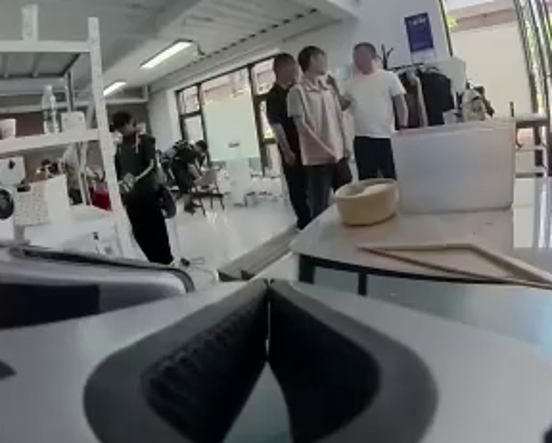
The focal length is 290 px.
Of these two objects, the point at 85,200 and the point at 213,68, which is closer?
the point at 85,200

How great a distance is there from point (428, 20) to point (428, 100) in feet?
3.456

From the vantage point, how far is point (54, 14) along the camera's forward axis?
205.3 cm

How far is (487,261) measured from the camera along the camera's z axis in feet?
1.714

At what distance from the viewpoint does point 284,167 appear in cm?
279.2

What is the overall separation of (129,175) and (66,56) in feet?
4.848

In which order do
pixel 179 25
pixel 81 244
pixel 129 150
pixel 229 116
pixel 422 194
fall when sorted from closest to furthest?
pixel 422 194, pixel 81 244, pixel 129 150, pixel 179 25, pixel 229 116

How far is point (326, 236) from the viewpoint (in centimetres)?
81.3

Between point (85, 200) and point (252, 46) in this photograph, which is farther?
point (252, 46)

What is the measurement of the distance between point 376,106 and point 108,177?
2.052 metres

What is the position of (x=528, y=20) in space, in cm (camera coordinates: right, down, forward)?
(298.5, -207.8, 213.9)

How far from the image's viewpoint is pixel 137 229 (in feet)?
9.155

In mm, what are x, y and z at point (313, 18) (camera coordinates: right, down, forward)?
(565, -2882, 3441)

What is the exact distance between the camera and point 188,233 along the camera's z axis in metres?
4.089

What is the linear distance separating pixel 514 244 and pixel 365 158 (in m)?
2.007

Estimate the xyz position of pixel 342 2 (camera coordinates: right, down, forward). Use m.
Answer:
(0.837, -2.588, 2.774)

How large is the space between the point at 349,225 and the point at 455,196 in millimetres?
320

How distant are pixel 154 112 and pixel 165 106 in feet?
1.077

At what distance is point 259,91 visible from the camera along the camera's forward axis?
471.1 centimetres

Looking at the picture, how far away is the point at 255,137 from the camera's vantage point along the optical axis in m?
4.987

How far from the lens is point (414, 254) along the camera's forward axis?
0.628 meters

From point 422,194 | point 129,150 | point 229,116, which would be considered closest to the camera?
point 422,194

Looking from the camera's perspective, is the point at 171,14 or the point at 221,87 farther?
the point at 221,87
